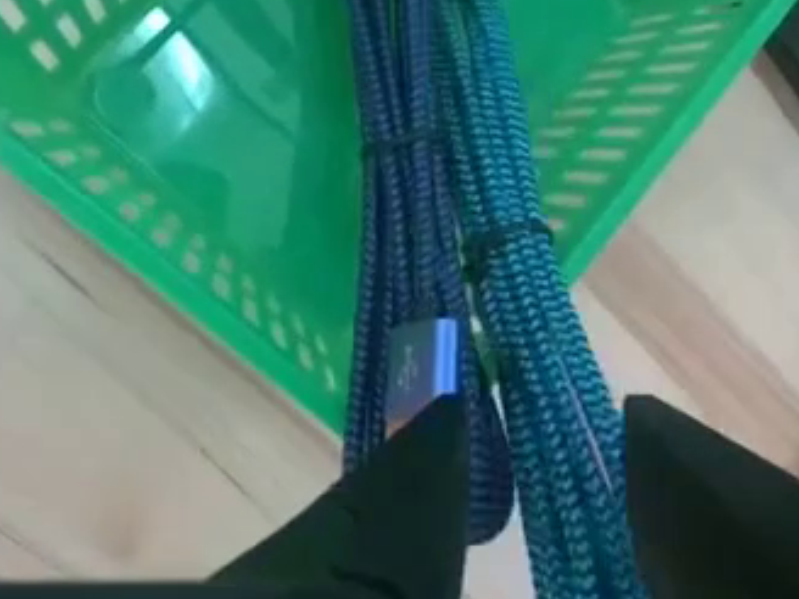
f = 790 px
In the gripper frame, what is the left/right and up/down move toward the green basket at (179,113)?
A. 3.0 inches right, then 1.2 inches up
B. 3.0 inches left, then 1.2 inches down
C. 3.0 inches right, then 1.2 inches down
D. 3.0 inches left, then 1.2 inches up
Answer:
D
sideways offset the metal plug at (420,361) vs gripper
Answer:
0.7 inches left
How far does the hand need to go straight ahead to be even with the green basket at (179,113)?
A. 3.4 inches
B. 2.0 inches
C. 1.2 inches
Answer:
A
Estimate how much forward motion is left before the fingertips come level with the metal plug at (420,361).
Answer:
0.8 inches
